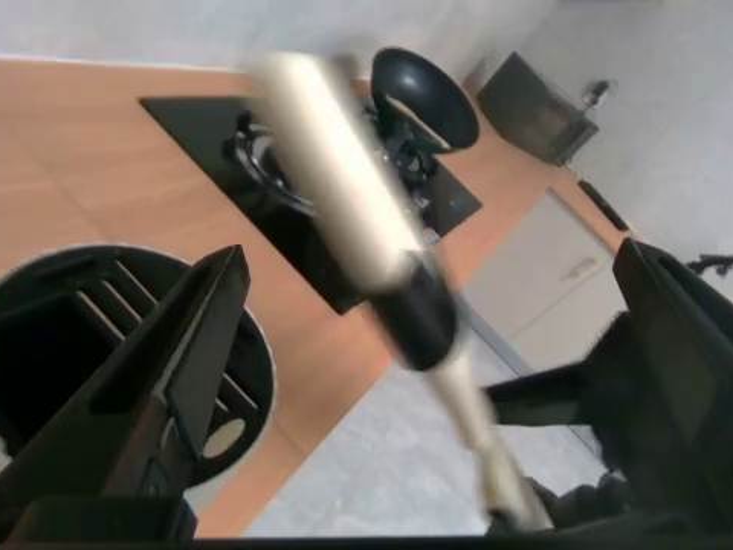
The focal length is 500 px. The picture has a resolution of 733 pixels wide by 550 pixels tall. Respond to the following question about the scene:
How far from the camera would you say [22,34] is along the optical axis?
24.10 inches

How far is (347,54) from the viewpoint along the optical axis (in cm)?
107.5

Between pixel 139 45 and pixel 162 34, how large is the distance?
0.036 metres

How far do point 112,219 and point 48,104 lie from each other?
18.3cm

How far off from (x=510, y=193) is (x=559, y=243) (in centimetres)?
48.9

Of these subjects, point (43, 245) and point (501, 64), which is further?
point (501, 64)

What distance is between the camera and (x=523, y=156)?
1.594m

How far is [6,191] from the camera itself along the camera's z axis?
48.8cm

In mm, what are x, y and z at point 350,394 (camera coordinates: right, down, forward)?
(-18, 142, 588)

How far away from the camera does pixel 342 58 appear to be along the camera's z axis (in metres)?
1.076

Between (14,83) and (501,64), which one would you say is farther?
(501,64)

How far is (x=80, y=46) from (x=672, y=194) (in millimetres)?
1752

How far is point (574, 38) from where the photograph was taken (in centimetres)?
167.4

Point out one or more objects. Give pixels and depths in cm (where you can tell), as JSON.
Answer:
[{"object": "dark pan", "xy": [422, 100], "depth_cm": 111.7}, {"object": "black cooktop", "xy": [263, 144]}, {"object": "handle", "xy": [345, 185]}]

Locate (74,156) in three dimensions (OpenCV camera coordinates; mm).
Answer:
(-328, -133, 573)

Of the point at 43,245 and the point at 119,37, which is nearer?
the point at 43,245

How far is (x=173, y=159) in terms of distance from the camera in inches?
26.51

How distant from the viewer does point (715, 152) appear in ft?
5.154
